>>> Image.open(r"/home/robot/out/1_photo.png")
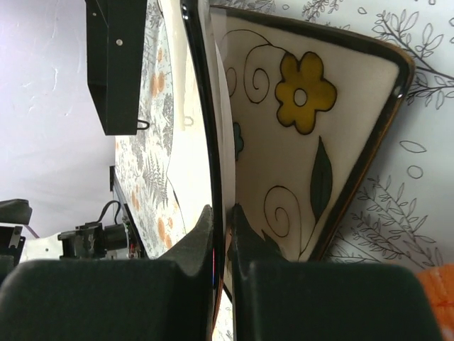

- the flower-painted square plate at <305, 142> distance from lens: 16.3 cm
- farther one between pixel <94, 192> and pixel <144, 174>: Pixel <94, 192>
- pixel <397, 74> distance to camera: 10.9 cm
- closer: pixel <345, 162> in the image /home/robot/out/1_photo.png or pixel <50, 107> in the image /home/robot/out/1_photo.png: Pixel <345, 162> in the image /home/robot/out/1_photo.png
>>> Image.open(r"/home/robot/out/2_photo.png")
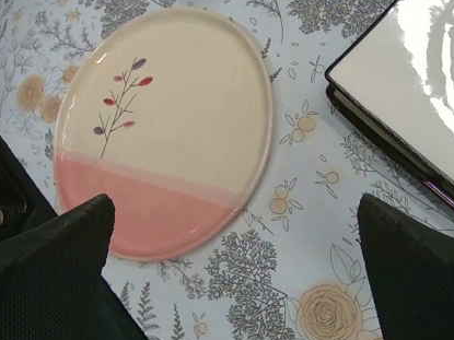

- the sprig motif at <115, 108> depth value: 37.8 cm
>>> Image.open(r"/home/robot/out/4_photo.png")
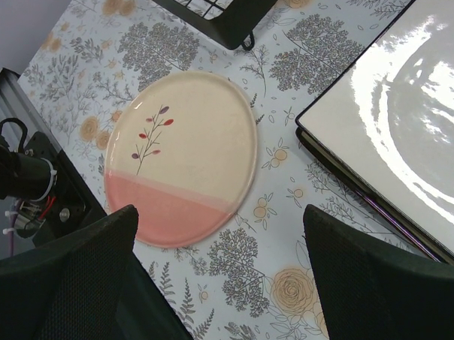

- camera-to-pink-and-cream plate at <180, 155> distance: 34.3 cm
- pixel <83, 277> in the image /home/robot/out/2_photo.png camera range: 12.3 cm
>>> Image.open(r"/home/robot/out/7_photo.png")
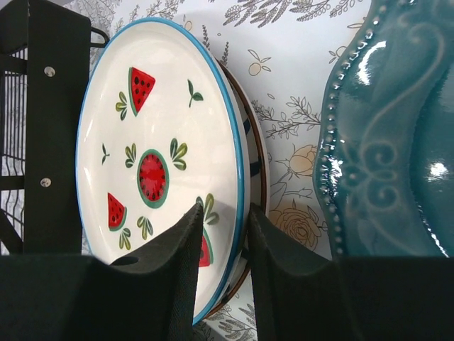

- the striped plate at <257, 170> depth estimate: 14.5 cm
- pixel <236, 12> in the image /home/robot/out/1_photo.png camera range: 19.9 cm
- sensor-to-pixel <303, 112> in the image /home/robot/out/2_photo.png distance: 30.3 cm
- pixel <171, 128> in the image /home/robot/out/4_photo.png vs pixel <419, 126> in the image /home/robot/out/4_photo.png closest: Pixel <419, 126> in the image /home/robot/out/4_photo.png
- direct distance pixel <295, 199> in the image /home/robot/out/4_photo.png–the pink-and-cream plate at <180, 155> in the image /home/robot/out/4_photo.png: 14.1 cm
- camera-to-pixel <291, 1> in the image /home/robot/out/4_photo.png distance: 33.3 cm
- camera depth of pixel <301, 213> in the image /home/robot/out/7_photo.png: 15.3 cm
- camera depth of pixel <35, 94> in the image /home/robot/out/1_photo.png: 72.5 cm
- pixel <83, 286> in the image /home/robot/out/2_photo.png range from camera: 12.3 cm
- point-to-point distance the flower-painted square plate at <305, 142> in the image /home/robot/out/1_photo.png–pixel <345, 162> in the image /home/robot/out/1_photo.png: 3.3 cm
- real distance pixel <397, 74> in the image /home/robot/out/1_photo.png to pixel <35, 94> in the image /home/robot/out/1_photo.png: 85.9 cm
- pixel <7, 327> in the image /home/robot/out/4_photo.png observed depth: 6.0 cm
